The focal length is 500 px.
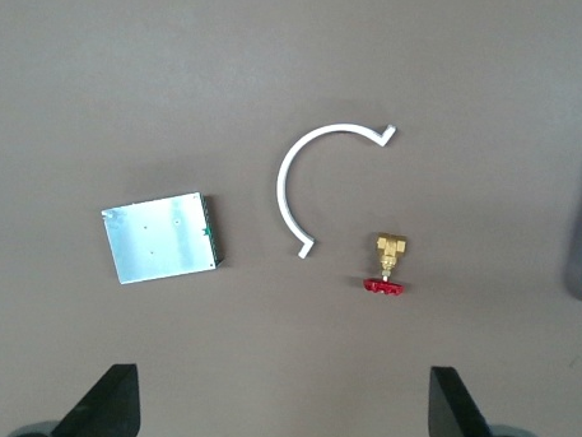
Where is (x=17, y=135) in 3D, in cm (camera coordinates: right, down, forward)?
(-36.0, -10.9, 66.2)

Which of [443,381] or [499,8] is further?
[499,8]

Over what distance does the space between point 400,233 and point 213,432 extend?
0.386 meters

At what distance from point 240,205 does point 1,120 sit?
13.15 inches

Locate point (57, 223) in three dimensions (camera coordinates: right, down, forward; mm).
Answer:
(-313, 7, 678)

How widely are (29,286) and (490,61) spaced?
675 mm

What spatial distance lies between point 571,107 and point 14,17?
2.312 ft

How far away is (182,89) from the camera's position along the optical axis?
0.628 metres

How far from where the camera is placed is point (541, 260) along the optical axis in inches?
24.21

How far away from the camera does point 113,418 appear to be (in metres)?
0.137

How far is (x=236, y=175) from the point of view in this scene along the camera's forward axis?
2.098 ft

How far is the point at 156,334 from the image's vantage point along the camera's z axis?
27.20 inches

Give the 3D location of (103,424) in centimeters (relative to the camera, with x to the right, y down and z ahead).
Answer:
(-4.8, 5.3, 13.0)

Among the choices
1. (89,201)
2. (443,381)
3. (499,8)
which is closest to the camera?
(443,381)

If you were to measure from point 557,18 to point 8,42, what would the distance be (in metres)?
0.683

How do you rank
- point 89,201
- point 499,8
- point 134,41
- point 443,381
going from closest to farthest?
point 443,381, point 499,8, point 134,41, point 89,201

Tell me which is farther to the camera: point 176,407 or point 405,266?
point 176,407

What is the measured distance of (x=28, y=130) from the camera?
2.162ft

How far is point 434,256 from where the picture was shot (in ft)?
2.064

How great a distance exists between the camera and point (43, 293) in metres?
0.698

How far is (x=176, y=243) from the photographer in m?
0.627

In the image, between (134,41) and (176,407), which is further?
(176,407)

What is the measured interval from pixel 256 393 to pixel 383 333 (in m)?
0.196
